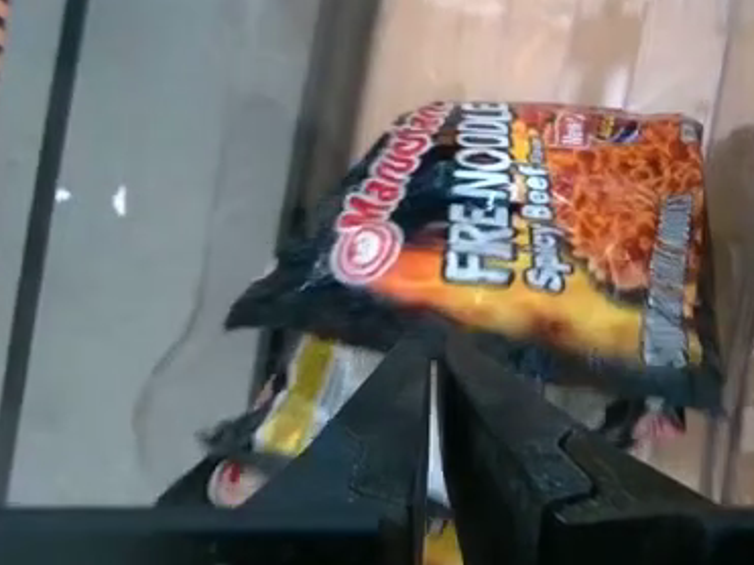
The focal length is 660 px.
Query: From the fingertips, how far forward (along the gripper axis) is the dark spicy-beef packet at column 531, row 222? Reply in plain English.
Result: The dark spicy-beef packet at column 531, row 222 is 83 mm ahead.
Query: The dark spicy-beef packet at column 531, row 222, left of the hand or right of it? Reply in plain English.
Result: It's right for the dark spicy-beef packet at column 531, row 222.
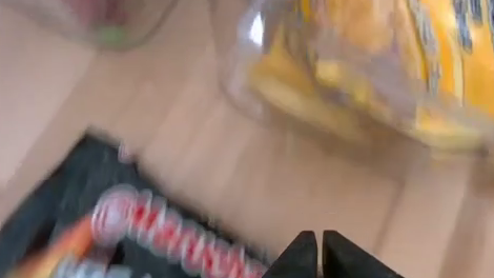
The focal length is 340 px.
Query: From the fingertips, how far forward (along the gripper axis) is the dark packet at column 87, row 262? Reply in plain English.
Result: The dark packet at column 87, row 262 is 26 mm ahead.
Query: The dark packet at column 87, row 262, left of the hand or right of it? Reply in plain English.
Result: It's left for the dark packet at column 87, row 262.
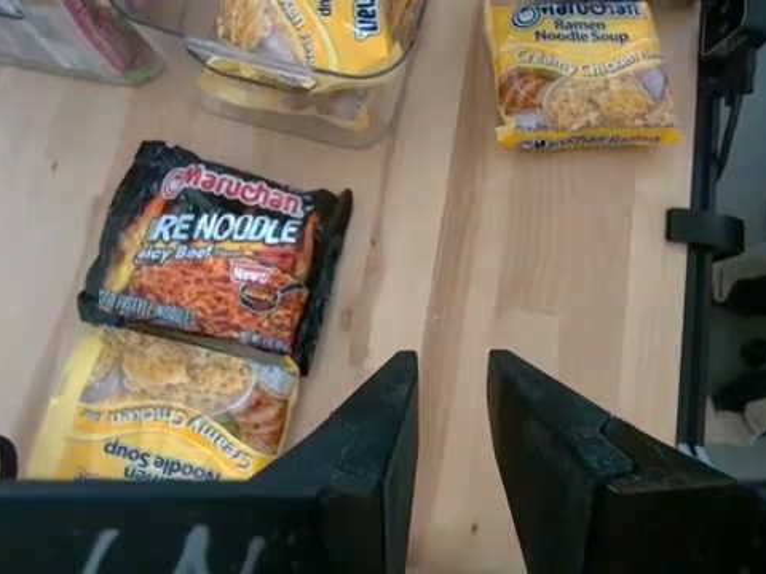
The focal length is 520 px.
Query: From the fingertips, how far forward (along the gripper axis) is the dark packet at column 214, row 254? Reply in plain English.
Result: The dark packet at column 214, row 254 is 209 mm ahead.
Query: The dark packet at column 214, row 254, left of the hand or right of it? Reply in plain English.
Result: It's left for the dark packet at column 214, row 254.
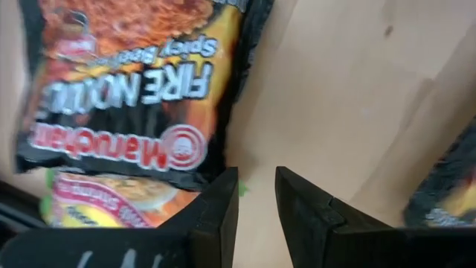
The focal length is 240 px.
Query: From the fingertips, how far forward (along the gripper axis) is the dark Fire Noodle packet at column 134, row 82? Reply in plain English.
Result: The dark Fire Noodle packet at column 134, row 82 is 31 mm ahead.
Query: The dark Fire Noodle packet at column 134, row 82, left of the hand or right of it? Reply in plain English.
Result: It's left for the dark Fire Noodle packet at column 134, row 82.
